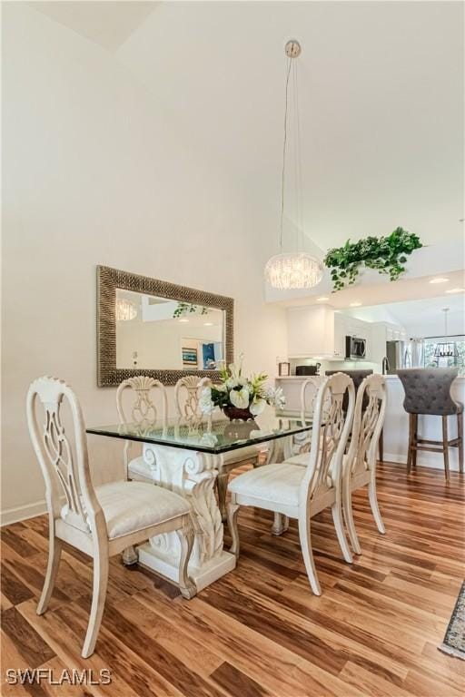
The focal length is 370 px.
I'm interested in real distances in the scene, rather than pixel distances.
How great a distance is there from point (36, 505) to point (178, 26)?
412cm

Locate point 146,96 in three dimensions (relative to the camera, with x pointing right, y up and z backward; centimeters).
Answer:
(-88, 260, -385)

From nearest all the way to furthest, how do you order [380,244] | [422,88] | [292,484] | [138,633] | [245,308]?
[138,633] < [292,484] < [422,88] < [380,244] < [245,308]

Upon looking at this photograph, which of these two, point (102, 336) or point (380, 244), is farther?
point (380, 244)

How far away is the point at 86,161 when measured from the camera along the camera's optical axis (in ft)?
10.9

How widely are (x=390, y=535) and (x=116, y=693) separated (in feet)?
5.93

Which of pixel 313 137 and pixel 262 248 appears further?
pixel 262 248

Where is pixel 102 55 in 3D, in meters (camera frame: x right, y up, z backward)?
(-1.20, 2.70, -3.44)

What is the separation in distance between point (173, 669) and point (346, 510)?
1189 mm

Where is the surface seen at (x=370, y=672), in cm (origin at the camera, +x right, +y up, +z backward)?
(48, -113, -130)

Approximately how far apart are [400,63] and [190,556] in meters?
4.01

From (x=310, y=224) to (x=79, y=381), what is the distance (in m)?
4.07

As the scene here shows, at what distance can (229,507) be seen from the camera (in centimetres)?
206

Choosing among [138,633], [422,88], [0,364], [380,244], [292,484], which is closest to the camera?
[138,633]

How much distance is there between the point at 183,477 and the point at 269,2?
140 inches

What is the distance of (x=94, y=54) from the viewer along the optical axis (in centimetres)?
339

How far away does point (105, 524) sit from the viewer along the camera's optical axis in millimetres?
1419

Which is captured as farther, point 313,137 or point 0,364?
point 313,137

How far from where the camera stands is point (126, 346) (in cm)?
359

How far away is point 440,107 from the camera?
3443 millimetres

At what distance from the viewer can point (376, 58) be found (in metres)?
3.15

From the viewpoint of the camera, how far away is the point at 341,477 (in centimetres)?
208

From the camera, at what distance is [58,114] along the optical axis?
3.12 meters
